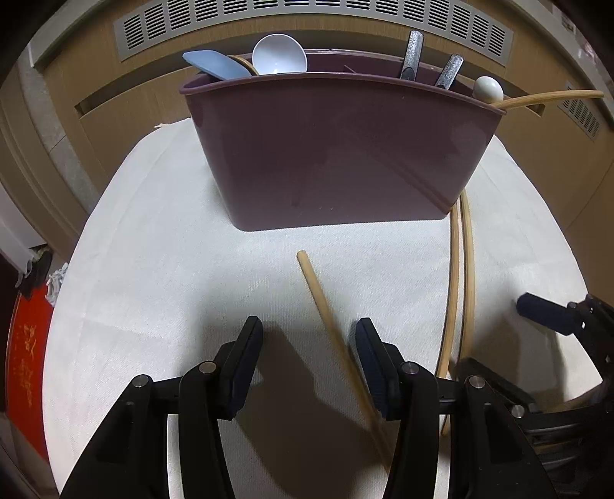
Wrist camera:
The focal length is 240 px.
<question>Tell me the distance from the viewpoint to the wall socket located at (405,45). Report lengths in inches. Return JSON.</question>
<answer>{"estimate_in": null}</answer>
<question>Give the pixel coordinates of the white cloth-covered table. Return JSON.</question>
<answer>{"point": [161, 246]}</answer>
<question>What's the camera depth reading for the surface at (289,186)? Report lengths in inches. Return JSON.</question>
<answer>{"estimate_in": 5.1}</answer>
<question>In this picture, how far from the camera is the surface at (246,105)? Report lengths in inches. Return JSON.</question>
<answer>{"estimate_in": 3.4}</answer>
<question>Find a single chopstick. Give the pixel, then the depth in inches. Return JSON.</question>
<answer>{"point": [334, 338], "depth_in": 4.8}</answer>
